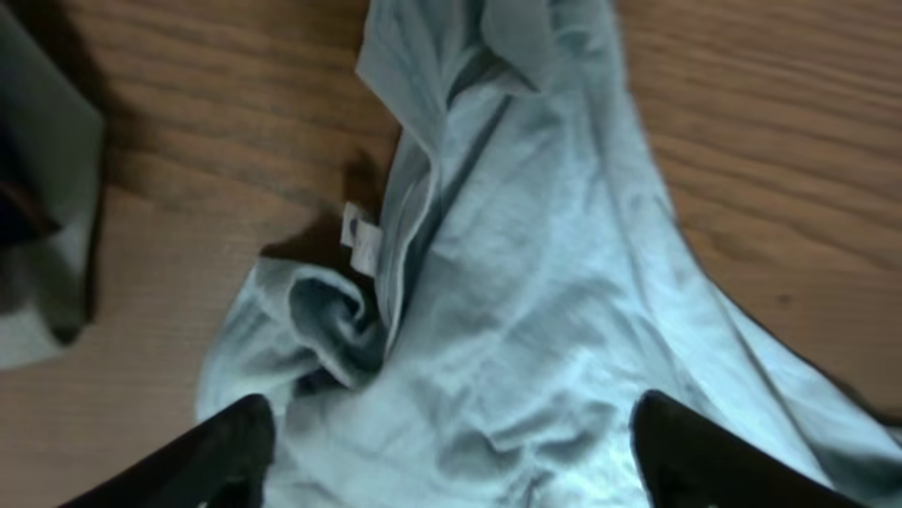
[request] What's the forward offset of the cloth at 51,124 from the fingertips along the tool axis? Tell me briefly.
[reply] Around 3.0 inches forward.
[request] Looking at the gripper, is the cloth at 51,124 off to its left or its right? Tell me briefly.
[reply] That's left.
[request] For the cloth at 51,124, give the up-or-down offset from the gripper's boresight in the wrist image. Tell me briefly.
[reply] Moving 1.8 inches up aligns it.
